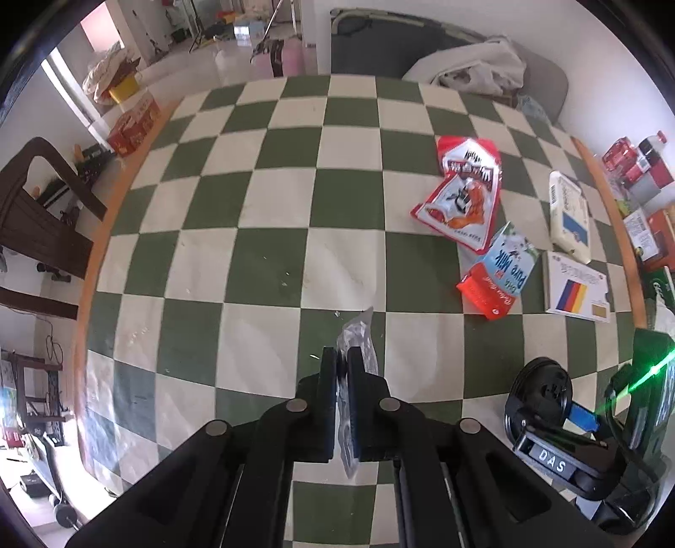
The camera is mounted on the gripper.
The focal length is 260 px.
1. Between the spot at (334, 327) and the spot at (453, 432), which is at greater depth? Format: JSON
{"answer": "spot at (334, 327)"}
2. Which object lies further away from the lens, the spot at (289, 199) or the spot at (260, 326)? Format: JSON
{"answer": "spot at (289, 199)"}
3. What's the camera depth reading for the spot at (302, 212)? (in inches) Format: JSON
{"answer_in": 10.1}
4. What is the distance between the camera and the spot at (139, 324)? (in inches) Format: JSON
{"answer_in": 8.7}
5. depth of the spot at (511, 378)
(in inches) Format: JSON
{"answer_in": 8.2}
